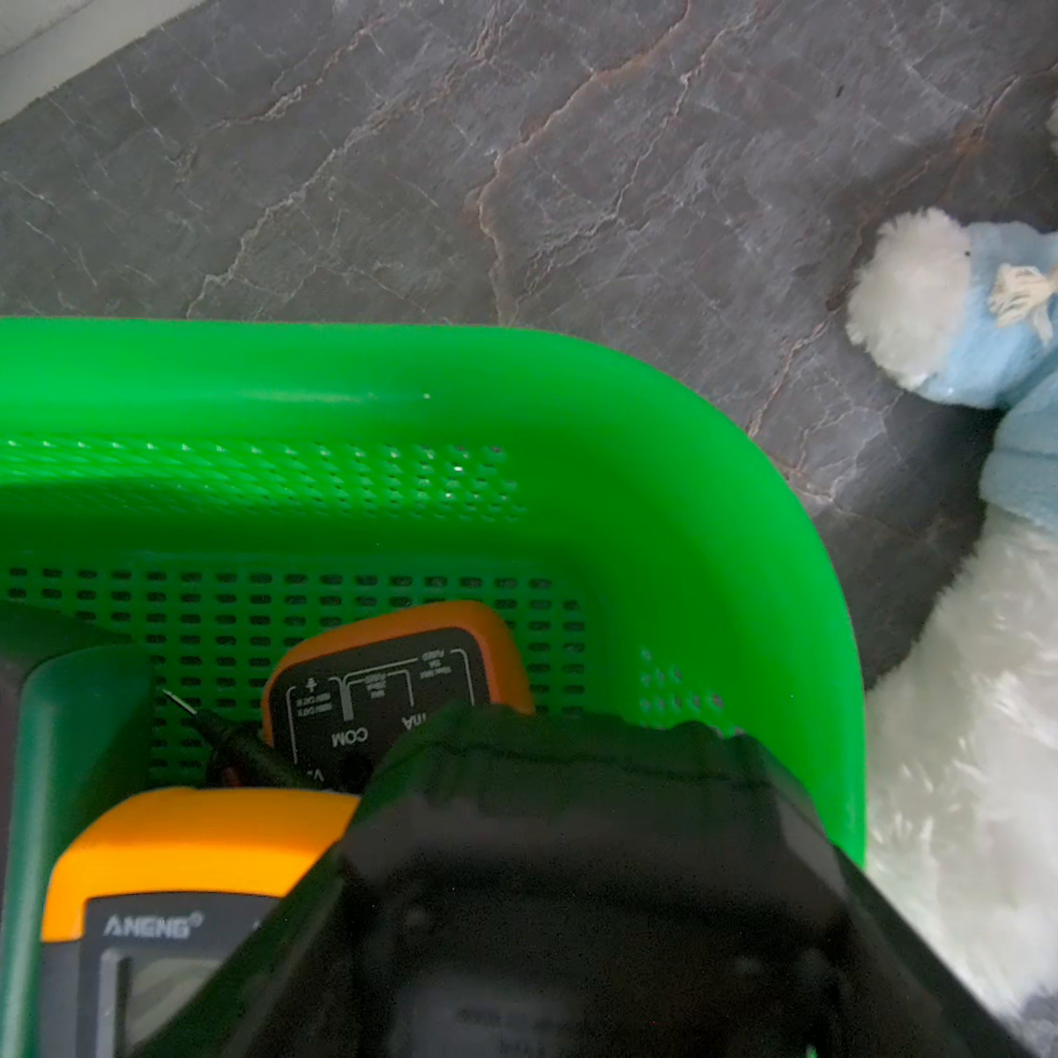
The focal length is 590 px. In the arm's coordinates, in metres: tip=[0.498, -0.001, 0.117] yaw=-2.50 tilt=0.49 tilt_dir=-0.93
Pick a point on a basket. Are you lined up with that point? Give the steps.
Basket: pixel (696, 476)
Where the gripper would land: (599, 702)
Gap right in the image ≈ 0.017 m
Gap up in the image ≈ 0.060 m
Image right, in the arm's axes = (cos(yaw), sin(yaw)) = (cos(-2.50), sin(-2.50)) = (-0.801, -0.598)
Image up, in the arm's axes = (-sin(yaw), cos(yaw)) = (0.598, -0.801)
Move = gap right * image right + gap up * image up = 0.017 * (-0.801, -0.598) + 0.060 * (0.598, -0.801) = (0.022, -0.058) m
New position = tip + move = (0.498, -0.001) + (0.022, -0.058) = (0.520, -0.059) m
Length of the move = sqrt(0.022^2 + (-0.058)^2) = 0.062 m
Lined up (within 0.02 m)? 0.062 >= 0.02, so no
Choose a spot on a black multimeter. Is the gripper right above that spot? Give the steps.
Black multimeter: pixel (371, 706)
Where the gripper would land: (599, 702)
Gap right in the image ≈ -0.063 m
Gap up in the image ≈ 0.007 m
Image right, in the arm's axes = (cos(yaw), sin(yaw)) = (cos(-2.50), sin(-2.50)) = (-0.801, -0.598)
Image up, in the arm's axes = (-sin(yaw), cos(yaw)) = (0.598, -0.801)
Move = gap right * image right + gap up * image up = -0.063 * (-0.801, -0.598) + 0.007 * (0.598, -0.801) = (0.055, 0.032) m
New position = tip + move = (0.498, -0.001) + (0.055, 0.032) = (0.553, 0.031) m
Length of the move = sqrt(0.055^2 + 0.032^2) = 0.064 m
Lined up (within 0.02 m)? 0.064 >= 0.02, so no
